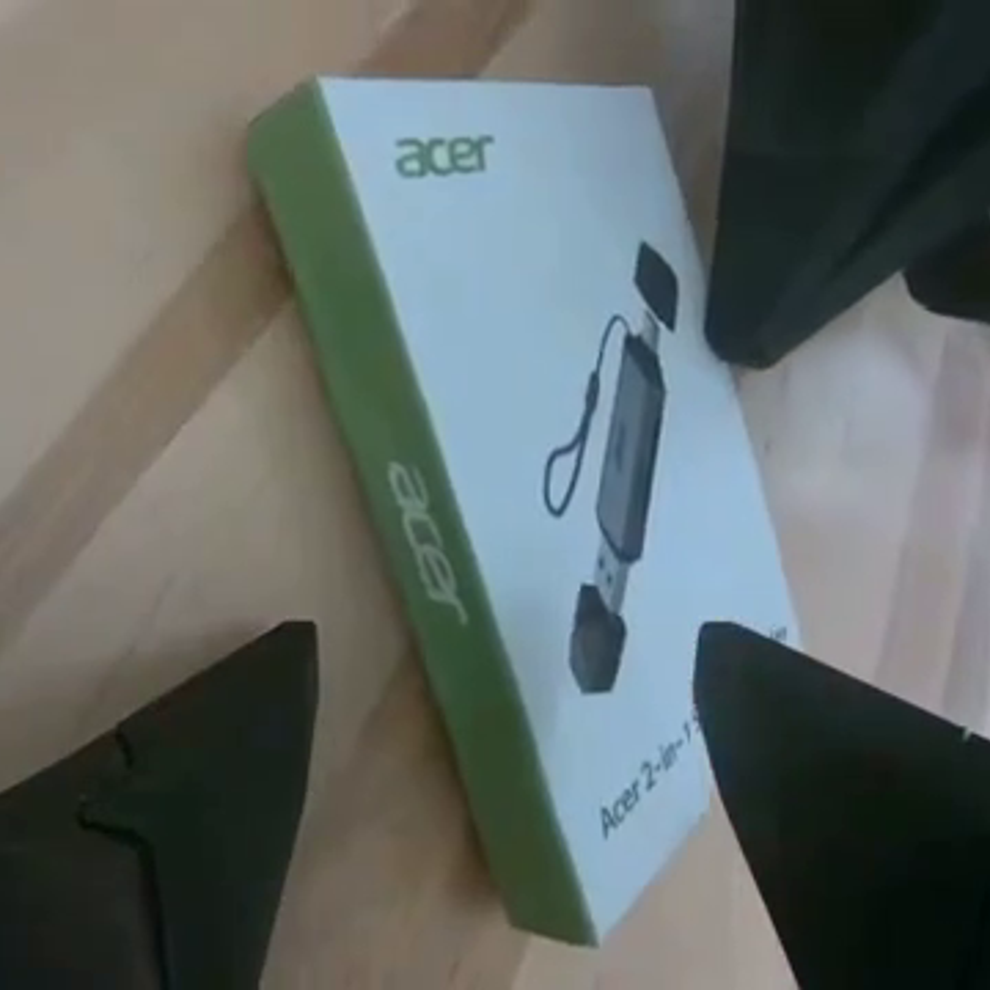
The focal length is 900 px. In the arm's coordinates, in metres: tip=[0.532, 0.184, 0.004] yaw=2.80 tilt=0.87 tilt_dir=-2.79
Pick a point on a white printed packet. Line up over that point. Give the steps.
White printed packet: pixel (548, 471)
Where the gripper would land: (513, 653)
Offset right in the image ~ 0.006 m
Offset up in the image ~ 0.023 m
Image right, in the arm's axes = (cos(yaw), sin(yaw)) = (cos(2.80), sin(2.80)) = (-0.942, 0.335)
Image up, in the arm's axes = (-sin(yaw), cos(yaw)) = (-0.335, -0.942)
Move = offset right * image right + offset up * image up = 0.006 * (-0.942, 0.335) + 0.023 * (-0.335, -0.942) = (-0.013, -0.020) m
Goal = tip + move = (0.532, 0.184) + (-0.013, -0.020) = (0.519, 0.164) m
Length of the move = sqrt((-0.013)**2 + (-0.020)**2) = 0.024 m
Lined up already (within 0.02 m)? 0.024 >= 0.02, so no
